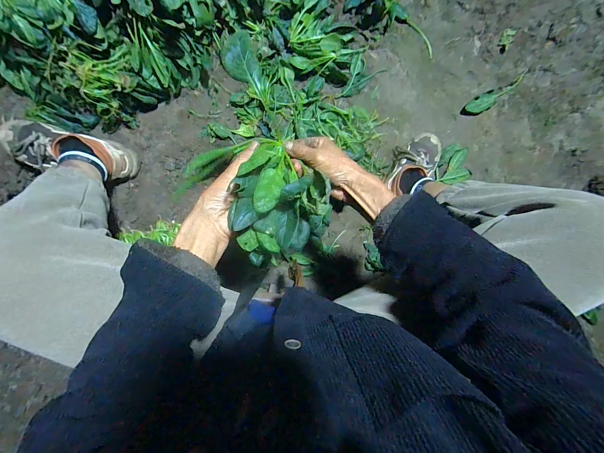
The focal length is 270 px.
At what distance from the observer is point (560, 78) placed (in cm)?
76.3

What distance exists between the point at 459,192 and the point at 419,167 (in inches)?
6.55

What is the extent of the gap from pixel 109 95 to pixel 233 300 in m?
0.531

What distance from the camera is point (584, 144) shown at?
0.787 m

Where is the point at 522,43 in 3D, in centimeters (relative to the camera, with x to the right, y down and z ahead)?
(60.8, -50.6, 75.3)

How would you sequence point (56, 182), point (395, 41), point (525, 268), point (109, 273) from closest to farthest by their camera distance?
point (525, 268)
point (109, 273)
point (56, 182)
point (395, 41)

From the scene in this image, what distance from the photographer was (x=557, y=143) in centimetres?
77.6

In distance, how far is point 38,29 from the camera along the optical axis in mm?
533

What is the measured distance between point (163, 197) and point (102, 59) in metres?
0.309

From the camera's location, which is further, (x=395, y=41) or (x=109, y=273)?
(x=395, y=41)

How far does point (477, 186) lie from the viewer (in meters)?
0.470

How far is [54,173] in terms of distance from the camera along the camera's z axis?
1.435 feet

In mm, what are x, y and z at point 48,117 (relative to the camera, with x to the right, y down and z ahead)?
(-561, -243, 605)

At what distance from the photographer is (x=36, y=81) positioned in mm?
592

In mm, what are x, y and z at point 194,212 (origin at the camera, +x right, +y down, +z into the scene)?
(-125, -17, 317)

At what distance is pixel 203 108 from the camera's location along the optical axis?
68.2 cm

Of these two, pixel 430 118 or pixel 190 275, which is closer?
pixel 190 275

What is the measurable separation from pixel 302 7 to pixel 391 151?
0.410 m

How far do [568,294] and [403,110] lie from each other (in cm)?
59.0

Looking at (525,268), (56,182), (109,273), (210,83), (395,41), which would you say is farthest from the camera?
(395,41)

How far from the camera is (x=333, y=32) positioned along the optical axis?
0.648m

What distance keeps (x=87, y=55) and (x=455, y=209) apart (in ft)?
2.605

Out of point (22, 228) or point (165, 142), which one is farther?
point (165, 142)
